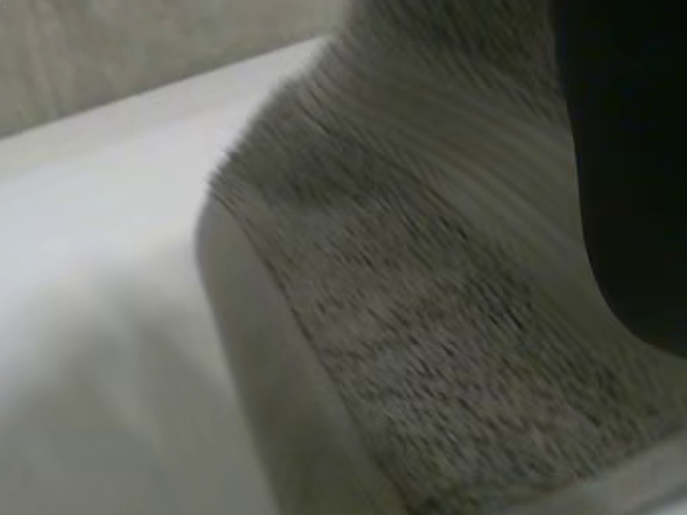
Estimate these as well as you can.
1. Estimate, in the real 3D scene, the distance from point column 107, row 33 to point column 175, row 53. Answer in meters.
0.060 metres
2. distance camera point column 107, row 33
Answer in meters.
0.603 metres
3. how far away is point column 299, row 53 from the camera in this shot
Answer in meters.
0.674 metres
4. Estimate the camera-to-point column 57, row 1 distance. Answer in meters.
0.575 metres
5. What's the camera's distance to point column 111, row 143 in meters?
0.536 metres
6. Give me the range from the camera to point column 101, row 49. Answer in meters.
0.603 metres
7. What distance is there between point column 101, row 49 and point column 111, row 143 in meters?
0.113 metres
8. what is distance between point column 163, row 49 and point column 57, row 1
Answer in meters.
0.094 metres
